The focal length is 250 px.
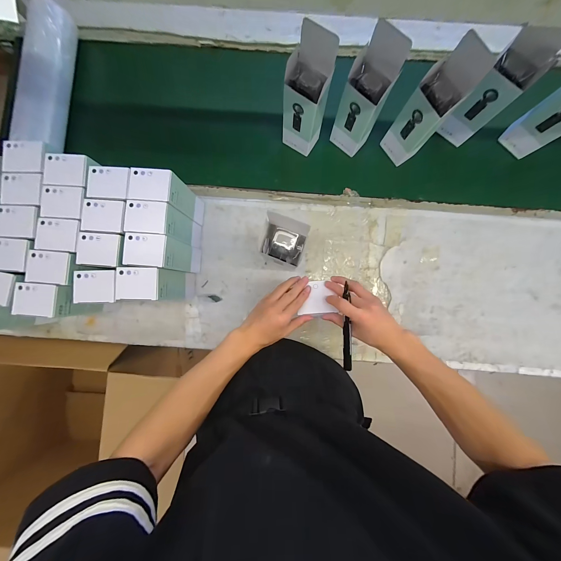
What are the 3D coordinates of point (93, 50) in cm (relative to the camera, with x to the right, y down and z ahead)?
(-51.4, -63.3, 67.7)

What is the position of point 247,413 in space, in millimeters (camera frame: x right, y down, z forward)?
(-50, 203, 374)

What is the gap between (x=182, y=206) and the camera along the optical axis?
0.533 m

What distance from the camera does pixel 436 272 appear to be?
655 mm

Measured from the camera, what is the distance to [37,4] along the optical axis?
0.600m

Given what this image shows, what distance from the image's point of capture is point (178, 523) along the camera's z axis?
8.64 inches

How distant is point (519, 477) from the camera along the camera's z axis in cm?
25.8

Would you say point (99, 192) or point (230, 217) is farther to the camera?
point (230, 217)

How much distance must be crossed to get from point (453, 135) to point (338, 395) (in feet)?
2.441

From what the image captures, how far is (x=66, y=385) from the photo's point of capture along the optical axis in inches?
40.16

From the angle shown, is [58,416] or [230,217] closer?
[230,217]

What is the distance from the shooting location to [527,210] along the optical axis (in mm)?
673

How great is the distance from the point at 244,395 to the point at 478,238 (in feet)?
2.315

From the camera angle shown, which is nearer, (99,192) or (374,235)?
(99,192)

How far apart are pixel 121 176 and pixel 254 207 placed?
304 millimetres

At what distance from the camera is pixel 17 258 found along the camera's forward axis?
0.471m

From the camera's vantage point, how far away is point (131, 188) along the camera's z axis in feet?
1.554

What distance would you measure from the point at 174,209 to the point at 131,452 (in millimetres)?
406

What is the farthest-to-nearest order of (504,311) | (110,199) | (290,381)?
(504,311), (110,199), (290,381)

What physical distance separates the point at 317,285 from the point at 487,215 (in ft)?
1.819

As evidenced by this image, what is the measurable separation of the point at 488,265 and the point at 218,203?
0.740m

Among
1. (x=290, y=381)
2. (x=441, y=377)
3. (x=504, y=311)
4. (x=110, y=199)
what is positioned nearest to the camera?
(x=441, y=377)

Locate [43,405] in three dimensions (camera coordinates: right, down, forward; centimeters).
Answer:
(-90.5, 47.7, 94.0)
